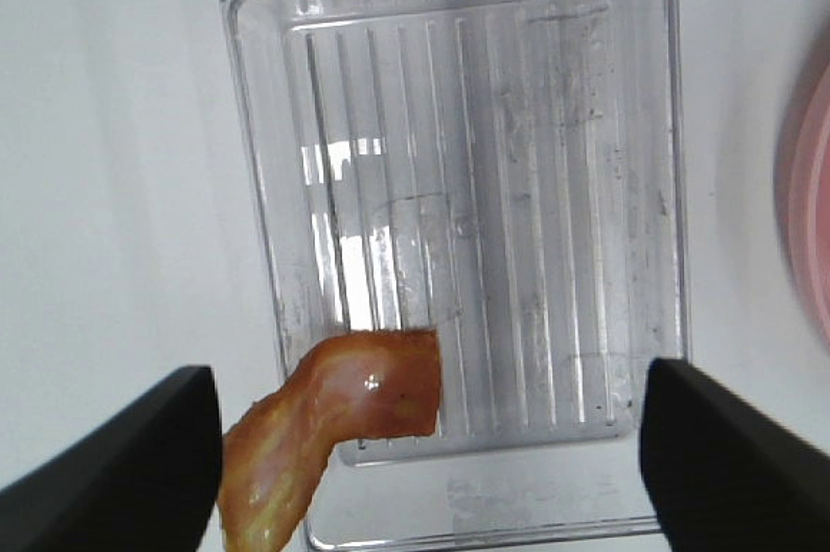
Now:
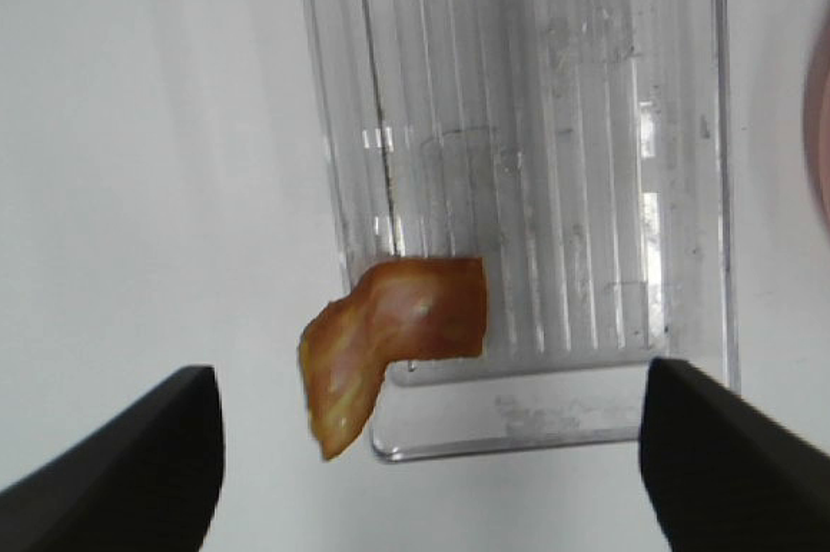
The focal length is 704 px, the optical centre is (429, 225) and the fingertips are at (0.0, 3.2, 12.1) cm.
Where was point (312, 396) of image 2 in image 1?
[227, 515]
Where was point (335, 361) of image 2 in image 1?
[258, 467]
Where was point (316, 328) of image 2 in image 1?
[236, 435]
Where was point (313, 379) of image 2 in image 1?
[228, 496]
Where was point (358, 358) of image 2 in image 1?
[290, 456]
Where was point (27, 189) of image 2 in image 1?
out of view
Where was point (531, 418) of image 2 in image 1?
[482, 508]
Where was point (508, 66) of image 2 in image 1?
[463, 129]
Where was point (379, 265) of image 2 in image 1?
[326, 340]
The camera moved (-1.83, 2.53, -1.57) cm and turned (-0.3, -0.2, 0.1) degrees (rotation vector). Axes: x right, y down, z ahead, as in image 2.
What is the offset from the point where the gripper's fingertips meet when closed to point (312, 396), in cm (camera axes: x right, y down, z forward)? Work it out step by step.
Match in image 1: (227, 515)
Lens distortion: small
With the camera's turn undone = (227, 515) rotated by (0.3, 0.2, -0.1) degrees = (231, 511)
Parallax in y = 511 - 396 = 115 px
Pixels from centre = 511 - 225 = 286 px
Depth = (focal length * move down - pixels from centre * move ahead) / parallax = (704 * 2.53 - 286 * (-1.57)) / 115 = (1781.12 - (-449.02)) / 115 = 2230.14 / 115 = 19.4 cm
Right of the camera = (x - centre x) * depth / focal length = (312 - 429) * 19.4 / 704 = -3.2 cm
Down from the camera = (y - centre y) * depth / focal length = (396 - 225) * 19.4 / 704 = 4.7 cm
Offset = (right, down, depth) - fingertips = (-3.2, 4.7, 19.4) - (0.0, 3.2, 12.1) = (-3.2, 1.5, 7.3) cm
Is that point where the fingertips would close? no
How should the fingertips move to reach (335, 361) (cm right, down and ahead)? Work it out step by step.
Match in image 1: (258, 467)
Lens distortion: small
With the camera's turn undone = (258, 467) rotated by (0.3, 0.2, -0.1) degrees = (261, 463)
Parallax in y = 463 - 361 = 102 px
Pixels from centre = 463 - 225 = 238 px
Depth = (focal length * move down - pixels from centre * move ahead) / parallax = (704 * 2.53 - 238 * (-1.57)) / 102 = (1781.12 - (-373.66)) / 102 = 2154.78 / 102 = 21.1 cm
Right of the camera = (x - centre x) * depth / focal length = (335 - 429) * 21.1 / 704 = -2.8 cm
Down from the camera = (y - centre y) * depth / focal length = (361 - 225) * 21.1 / 704 = 4.1 cm
Offset = (right, down, depth) - fingertips = (-2.8, 4.1, 21.1) - (0.0, 3.2, 12.1) = (-2.8, 0.9, 9.0) cm
Is that point where the fingertips would close? no
